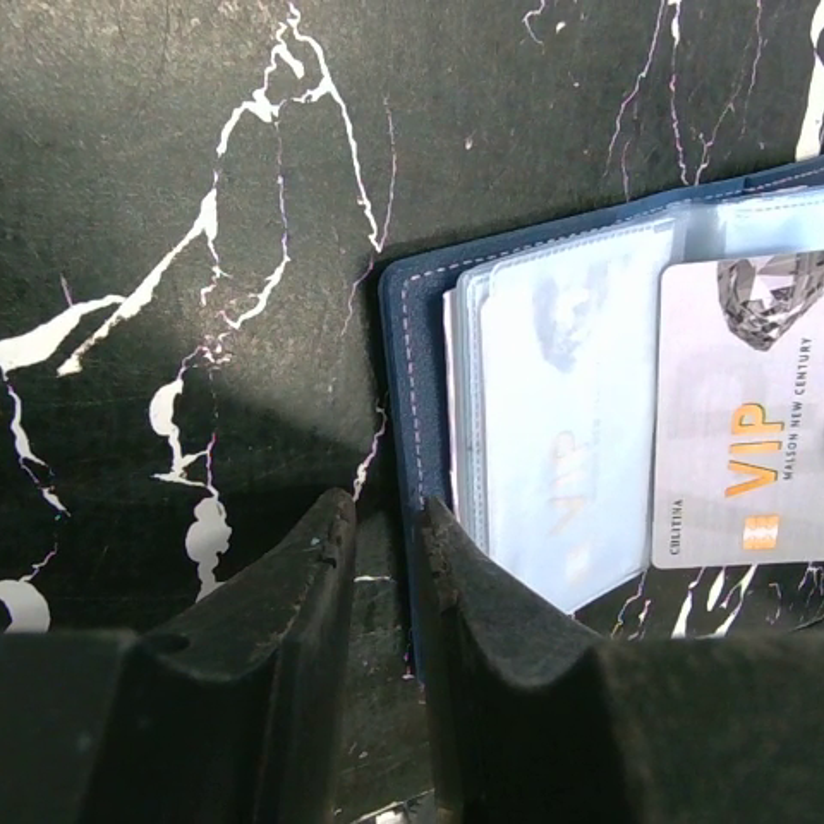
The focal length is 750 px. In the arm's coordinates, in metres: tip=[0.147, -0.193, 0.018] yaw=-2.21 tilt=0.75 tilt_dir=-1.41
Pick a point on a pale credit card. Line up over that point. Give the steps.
Pale credit card: at (781, 325)
Going straight down, the gripper lands at: (366, 497)
Gap right in the image ≈ 0.092 m
Gap up in the image ≈ 0.030 m
Image right, in the arm's axes = (cos(yaw), sin(yaw)) = (cos(-2.21), sin(-2.21)) = (-0.597, -0.803)
Image up, in the arm's axes = (-sin(yaw), cos(yaw)) = (0.803, -0.597)
Move = gap right × image right + gap up × image up = 0.092 × (-0.597, -0.803) + 0.030 × (0.803, -0.597) = (-0.031, -0.092) m
Goal = tip + move = (0.147, -0.193) + (-0.031, -0.092) = (0.116, -0.285) m
Distance to move = √((-0.031)² + (-0.092)²) = 0.097 m
Lined up to begin with (within 0.02 m)? 0.097 ≥ 0.02, so no
